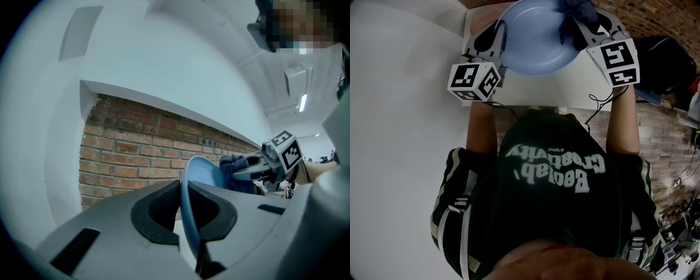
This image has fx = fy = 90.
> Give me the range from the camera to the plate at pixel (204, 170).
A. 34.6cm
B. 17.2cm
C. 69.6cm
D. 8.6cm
B.
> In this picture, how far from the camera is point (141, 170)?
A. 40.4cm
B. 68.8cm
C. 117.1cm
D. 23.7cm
A.
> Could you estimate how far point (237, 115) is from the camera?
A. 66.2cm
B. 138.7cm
A.
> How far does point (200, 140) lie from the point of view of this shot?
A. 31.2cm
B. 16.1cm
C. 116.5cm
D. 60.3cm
D.
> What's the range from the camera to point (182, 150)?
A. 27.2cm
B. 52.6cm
B.
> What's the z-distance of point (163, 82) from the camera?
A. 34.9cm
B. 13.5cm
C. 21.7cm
A.
